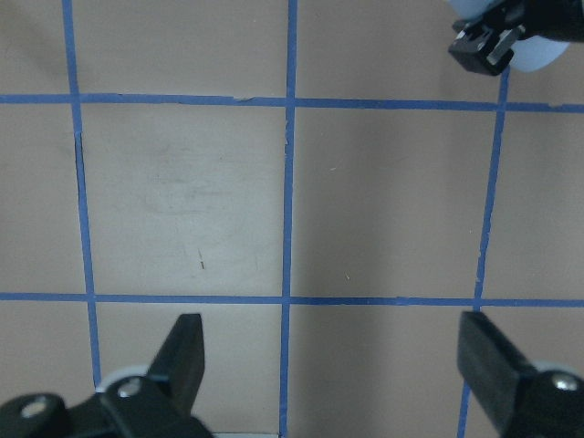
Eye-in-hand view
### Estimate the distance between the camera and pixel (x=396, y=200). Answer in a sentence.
The camera is 504 millimetres from pixel (x=396, y=200).

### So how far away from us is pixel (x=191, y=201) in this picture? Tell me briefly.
499 millimetres.

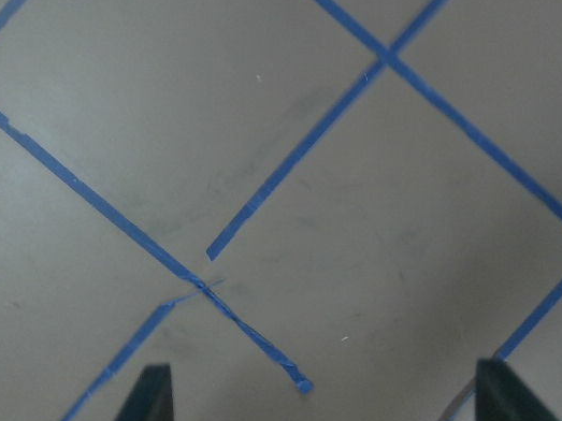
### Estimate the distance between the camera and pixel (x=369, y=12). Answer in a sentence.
The camera is 385 millimetres from pixel (x=369, y=12).

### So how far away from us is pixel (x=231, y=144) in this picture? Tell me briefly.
396 millimetres.

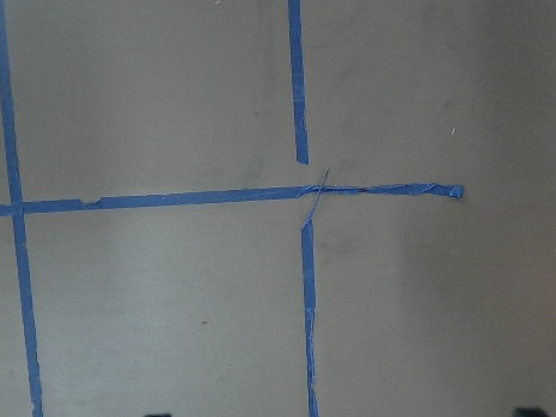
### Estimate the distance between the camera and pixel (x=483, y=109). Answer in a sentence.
The camera is 465 millimetres from pixel (x=483, y=109).

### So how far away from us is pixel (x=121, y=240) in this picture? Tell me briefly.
479 millimetres.

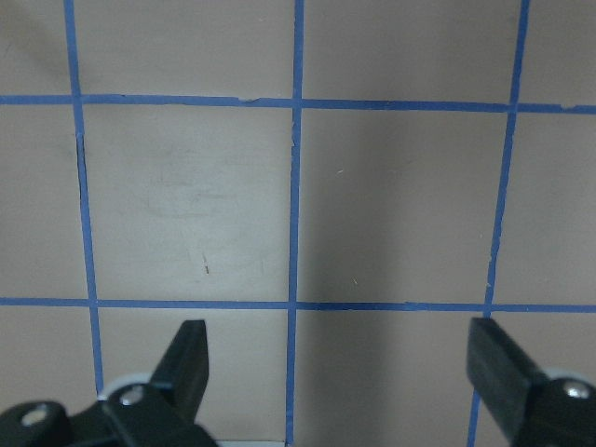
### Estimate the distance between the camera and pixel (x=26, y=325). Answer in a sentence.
The camera is 527 millimetres from pixel (x=26, y=325).

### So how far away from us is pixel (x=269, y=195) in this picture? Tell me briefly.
498 millimetres.

